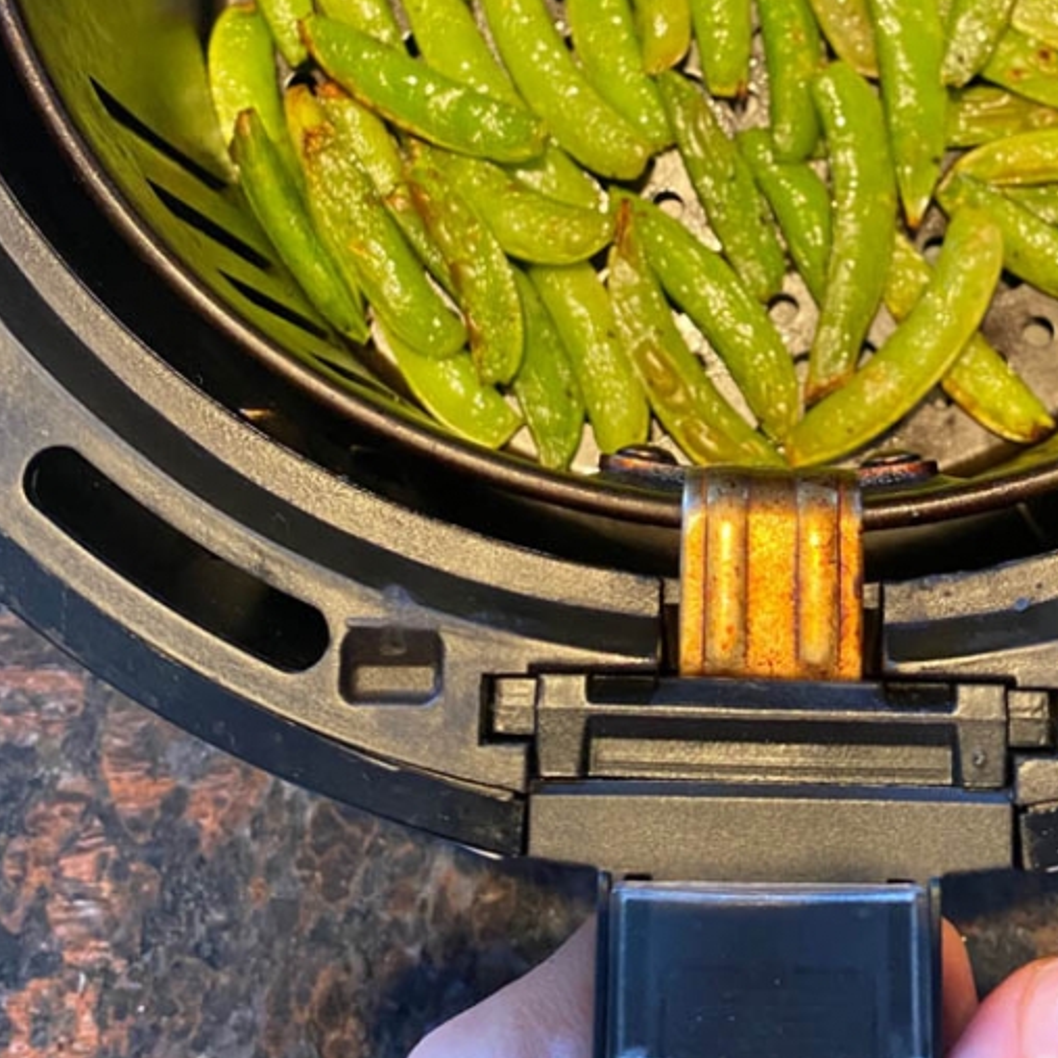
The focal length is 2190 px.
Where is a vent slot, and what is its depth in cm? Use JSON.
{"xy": [174, 564], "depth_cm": 30.8}
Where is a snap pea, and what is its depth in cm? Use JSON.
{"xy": [854, 224], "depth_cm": 41.2}
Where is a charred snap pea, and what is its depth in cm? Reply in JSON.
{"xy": [545, 57], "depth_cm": 41.9}
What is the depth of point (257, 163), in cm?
40.5
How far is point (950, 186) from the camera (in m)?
0.420
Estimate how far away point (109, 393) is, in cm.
30.2
